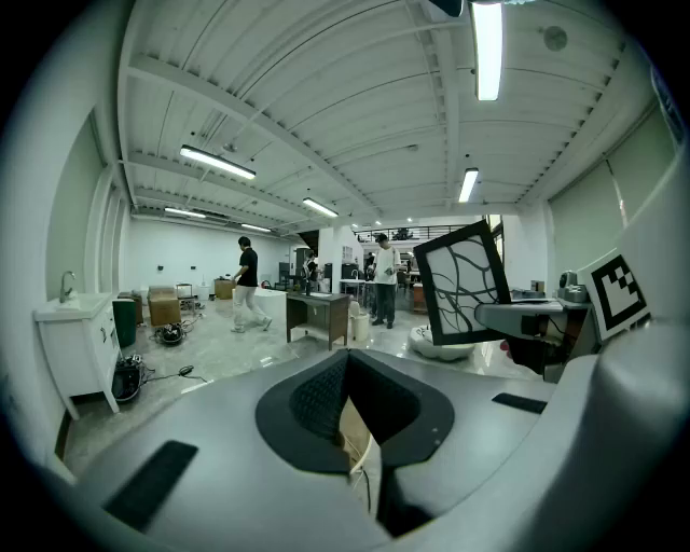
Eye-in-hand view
the spot at pixel (371, 201) vs the spot at pixel (340, 122) farther:
The spot at pixel (371, 201).
the spot at pixel (444, 189)-the spot at pixel (367, 218) closer to camera:
The spot at pixel (444, 189).
greater camera distance (the spot at pixel (195, 244), the spot at pixel (280, 159)):
The spot at pixel (195, 244).
measured depth of the spot at pixel (425, 191):
326 centimeters.
distance the spot at pixel (367, 218) to the spot at pixel (280, 159):
320 centimeters.
est. distance the spot at pixel (371, 201) to the spot at pixel (195, 244):
583 centimeters.
